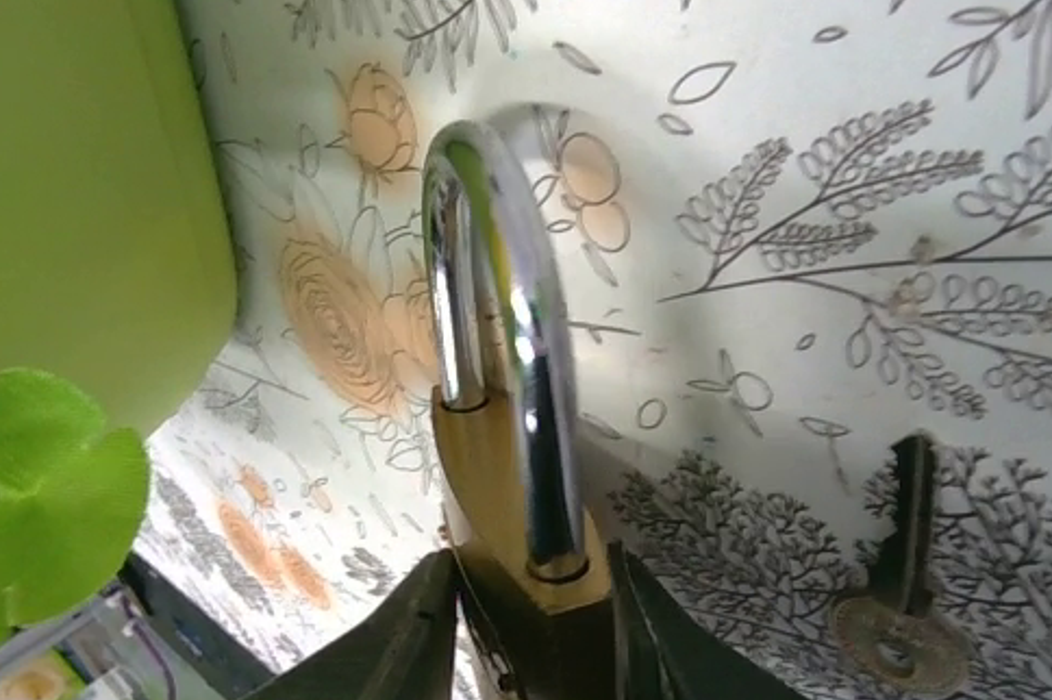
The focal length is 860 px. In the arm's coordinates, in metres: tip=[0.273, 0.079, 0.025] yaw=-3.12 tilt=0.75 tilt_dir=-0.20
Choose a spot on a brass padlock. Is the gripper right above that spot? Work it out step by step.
Brass padlock: at (537, 679)
Going straight down, the gripper lands at: (589, 523)
Offset right in the image ≈ 0.020 m (measured in the arm's xy plane; from this camera angle, the point appears left of the landing spot)
Offset up in the image ≈ 0.012 m (measured in the arm's xy plane; from this camera angle, the point appears below the landing spot)
Image right, in the arm's axes = (cos(yaw), sin(yaw)) = (cos(-3.12), sin(-3.12)) = (-1.000, -0.022)
Image up, in the arm's axes = (-sin(yaw), cos(yaw)) = (0.022, -1.000)
Move = offset right × image right + offset up × image up = 0.020 × (-1.000, -0.022) + 0.012 × (0.022, -1.000) = (-0.020, -0.012) m
New position = tip + move = (0.273, 0.079) + (-0.020, -0.012) = (0.253, 0.067) m
Length of the move = √((-0.020)² + (-0.012)²) = 0.023 m
Lined up (within 0.02 m)? 0.023 ≥ 0.02, so no
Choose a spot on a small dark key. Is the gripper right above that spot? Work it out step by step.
Small dark key: at (896, 592)
Going straight down, the gripper lands at: (589, 523)
Offset right in the image ≈ 0.054 m
Offset up in the image ≈ 0.024 m (measured in the arm's xy plane; from this camera angle, the point appears below the landing spot)
Image right, in the arm's axes = (cos(yaw), sin(yaw)) = (cos(-3.12), sin(-3.12)) = (-1.000, -0.022)
Image up, in the arm's axes = (-sin(yaw), cos(yaw)) = (0.022, -1.000)
Move = offset right × image right + offset up × image up = 0.054 × (-1.000, -0.022) + 0.024 × (0.022, -1.000) = (-0.053, -0.025) m
New position = tip + move = (0.273, 0.079) + (-0.053, -0.025) = (0.220, 0.054) m
Length of the move = √((-0.053)² + (-0.025)²) = 0.059 m
Lined up (within 0.02 m)? 0.059 ≥ 0.02, so no
